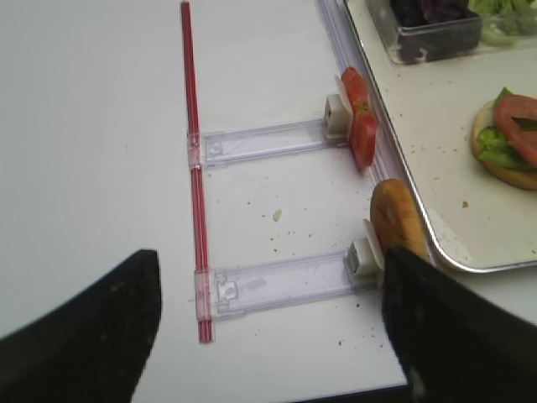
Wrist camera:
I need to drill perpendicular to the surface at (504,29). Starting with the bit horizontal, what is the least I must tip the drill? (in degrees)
15
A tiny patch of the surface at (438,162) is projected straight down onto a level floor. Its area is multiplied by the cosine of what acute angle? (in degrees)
1
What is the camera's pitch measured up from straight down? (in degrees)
28
